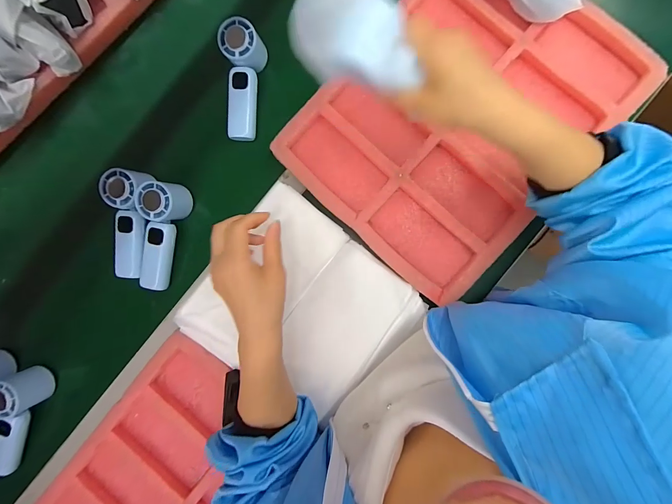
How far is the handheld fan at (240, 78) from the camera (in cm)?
47.2
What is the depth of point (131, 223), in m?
0.447
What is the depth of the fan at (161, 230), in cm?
47.3
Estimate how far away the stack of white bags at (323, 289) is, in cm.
42.6
